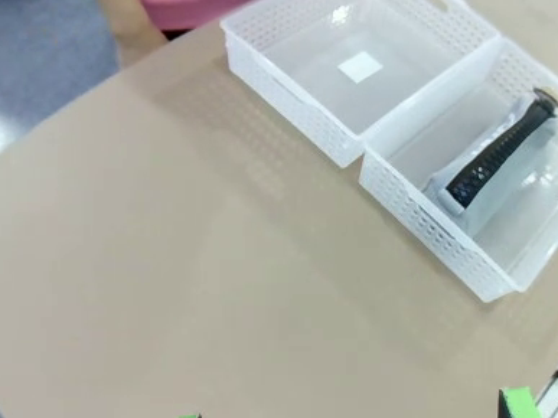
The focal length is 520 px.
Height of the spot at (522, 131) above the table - 0.097 meters
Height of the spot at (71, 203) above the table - 0.000 meters
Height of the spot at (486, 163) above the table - 0.092 meters
